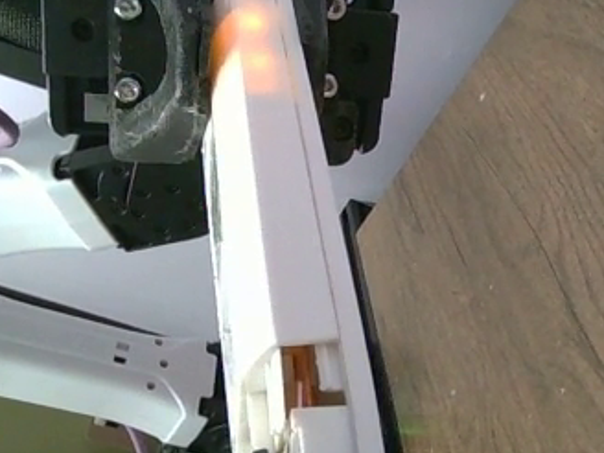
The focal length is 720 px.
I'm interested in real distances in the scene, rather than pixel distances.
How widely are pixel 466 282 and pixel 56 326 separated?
0.957 ft

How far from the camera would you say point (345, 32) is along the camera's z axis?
0.218 metres

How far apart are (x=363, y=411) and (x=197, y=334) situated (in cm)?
84.8

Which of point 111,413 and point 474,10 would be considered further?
point 474,10

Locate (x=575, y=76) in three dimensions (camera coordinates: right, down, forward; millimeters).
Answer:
(195, -107, 502)

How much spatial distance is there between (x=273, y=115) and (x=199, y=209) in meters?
0.207

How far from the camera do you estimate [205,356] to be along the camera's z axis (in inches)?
20.31

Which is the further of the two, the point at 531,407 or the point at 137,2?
the point at 531,407

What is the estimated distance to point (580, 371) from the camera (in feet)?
1.298

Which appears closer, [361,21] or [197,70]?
[197,70]

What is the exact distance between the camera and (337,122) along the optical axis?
0.221m

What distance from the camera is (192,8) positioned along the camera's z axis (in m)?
0.144

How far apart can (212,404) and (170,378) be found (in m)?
0.034

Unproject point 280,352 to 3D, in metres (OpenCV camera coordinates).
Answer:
(-0.003, 0.017, 0.094)

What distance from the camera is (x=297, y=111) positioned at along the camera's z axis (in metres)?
0.123

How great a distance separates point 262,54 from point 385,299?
531 millimetres

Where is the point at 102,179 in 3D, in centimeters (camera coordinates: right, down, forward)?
(-8.8, -2.1, 32.4)

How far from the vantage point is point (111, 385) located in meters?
0.474

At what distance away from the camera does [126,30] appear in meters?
0.191

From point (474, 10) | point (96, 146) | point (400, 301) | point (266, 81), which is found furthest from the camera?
point (474, 10)

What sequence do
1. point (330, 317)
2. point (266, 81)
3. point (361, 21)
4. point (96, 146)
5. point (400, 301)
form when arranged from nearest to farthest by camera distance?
1. point (330, 317)
2. point (266, 81)
3. point (361, 21)
4. point (96, 146)
5. point (400, 301)

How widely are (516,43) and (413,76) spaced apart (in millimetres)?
149

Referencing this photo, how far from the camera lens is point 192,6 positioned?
14.4cm
